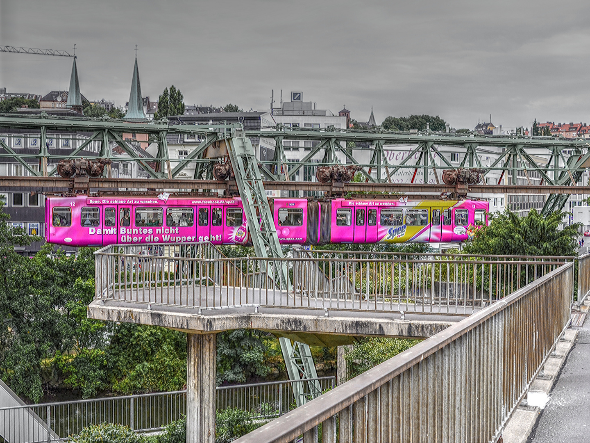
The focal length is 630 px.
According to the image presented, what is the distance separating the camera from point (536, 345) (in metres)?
7.45

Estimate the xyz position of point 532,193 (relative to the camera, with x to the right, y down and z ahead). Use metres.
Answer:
(11.77, -1.39, 31.05)

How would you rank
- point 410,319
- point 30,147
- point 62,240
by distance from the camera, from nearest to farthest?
1. point 410,319
2. point 62,240
3. point 30,147

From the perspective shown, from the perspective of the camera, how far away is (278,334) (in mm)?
12921

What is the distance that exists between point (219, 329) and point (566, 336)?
234 inches

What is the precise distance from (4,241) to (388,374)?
31927 millimetres

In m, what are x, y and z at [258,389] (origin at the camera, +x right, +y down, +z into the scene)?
(-1.53, 7.09, 26.39)

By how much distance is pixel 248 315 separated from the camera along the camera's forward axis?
451 inches

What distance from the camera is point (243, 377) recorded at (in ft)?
117

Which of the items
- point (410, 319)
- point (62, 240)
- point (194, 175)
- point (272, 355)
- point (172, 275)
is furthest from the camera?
point (272, 355)

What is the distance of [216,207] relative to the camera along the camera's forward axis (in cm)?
2695

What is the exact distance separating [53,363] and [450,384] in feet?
111

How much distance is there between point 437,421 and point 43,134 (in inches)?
1016

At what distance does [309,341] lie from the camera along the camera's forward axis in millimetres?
12766

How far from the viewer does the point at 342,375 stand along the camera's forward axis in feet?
62.3

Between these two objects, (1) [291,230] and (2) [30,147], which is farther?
(2) [30,147]

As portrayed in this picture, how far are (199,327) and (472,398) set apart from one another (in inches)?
272

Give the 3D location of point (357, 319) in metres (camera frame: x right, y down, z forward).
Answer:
(1.12, 1.76, 11.21)

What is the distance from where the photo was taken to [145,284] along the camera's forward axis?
12260 mm

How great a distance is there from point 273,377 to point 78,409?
40.1 feet

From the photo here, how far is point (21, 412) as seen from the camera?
764 inches

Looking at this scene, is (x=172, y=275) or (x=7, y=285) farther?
(x=7, y=285)

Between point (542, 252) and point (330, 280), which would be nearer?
point (330, 280)
